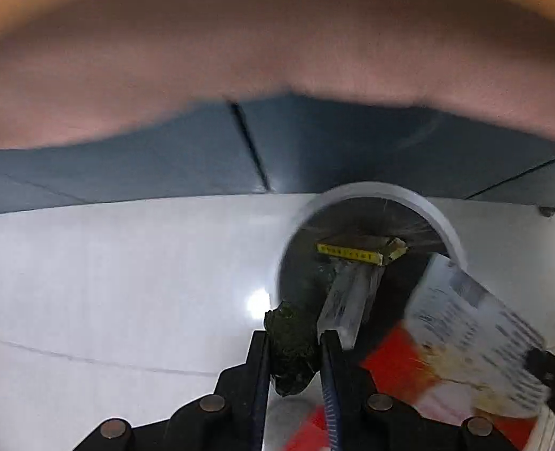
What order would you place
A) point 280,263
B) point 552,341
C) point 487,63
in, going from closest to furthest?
1. point 487,63
2. point 280,263
3. point 552,341

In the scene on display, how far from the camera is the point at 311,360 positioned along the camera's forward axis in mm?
112

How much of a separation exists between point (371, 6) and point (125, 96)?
0.10 meters

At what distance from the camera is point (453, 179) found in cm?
42.9

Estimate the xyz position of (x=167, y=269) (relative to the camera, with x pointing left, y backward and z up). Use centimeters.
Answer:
(21.8, -62.2, -8.4)

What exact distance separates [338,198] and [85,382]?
703mm

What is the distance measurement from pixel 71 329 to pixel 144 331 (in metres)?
0.21

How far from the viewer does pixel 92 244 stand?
2.097 ft

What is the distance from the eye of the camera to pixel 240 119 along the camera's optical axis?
0.24 m

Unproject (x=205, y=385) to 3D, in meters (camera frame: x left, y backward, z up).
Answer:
(0.149, -0.595, -0.319)

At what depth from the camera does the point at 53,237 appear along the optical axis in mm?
650

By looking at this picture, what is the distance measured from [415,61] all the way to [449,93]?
2.5 cm

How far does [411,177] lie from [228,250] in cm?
35.7

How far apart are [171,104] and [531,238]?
0.78 meters

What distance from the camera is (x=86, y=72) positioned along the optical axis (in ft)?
0.32

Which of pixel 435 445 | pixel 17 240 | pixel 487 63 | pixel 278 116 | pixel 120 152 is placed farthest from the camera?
pixel 17 240

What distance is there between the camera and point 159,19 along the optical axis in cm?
7.7

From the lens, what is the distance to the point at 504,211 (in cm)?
59.4

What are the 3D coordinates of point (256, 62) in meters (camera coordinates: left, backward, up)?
(0.008, -0.104, 0.057)

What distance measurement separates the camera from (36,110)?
0.373 ft

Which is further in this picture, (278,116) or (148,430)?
(278,116)

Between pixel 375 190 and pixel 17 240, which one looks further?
pixel 17 240

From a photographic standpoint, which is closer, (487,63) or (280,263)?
(487,63)
